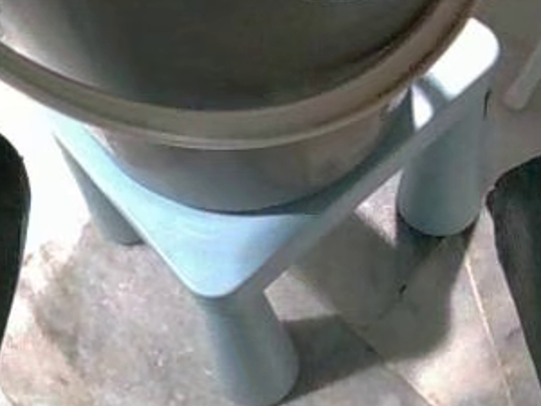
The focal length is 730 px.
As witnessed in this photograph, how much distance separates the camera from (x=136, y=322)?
770 mm

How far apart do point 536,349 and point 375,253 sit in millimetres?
685

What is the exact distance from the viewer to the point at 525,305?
3.83 inches

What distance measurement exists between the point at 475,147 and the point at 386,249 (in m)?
0.16

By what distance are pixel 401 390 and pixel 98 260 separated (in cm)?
34.6

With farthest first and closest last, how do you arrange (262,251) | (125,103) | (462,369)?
(462,369)
(262,251)
(125,103)

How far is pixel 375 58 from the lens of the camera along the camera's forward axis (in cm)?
35.2

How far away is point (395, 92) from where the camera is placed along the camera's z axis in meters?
0.37

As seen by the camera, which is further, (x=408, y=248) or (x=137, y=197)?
(x=408, y=248)

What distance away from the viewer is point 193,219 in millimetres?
531

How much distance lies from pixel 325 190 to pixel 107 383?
0.37m

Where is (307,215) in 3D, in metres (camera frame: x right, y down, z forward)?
(0.025, 0.009, 0.514)

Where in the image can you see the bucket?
(224, 51)

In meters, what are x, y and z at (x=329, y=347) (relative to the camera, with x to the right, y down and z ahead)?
(0.057, 0.144, 0.742)

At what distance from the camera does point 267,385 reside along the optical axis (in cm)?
68.3

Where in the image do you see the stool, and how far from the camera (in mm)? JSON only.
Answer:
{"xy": [260, 251], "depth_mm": 514}

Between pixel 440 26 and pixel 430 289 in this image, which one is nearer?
pixel 440 26

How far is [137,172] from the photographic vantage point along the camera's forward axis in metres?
0.50

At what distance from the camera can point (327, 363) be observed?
0.74 metres
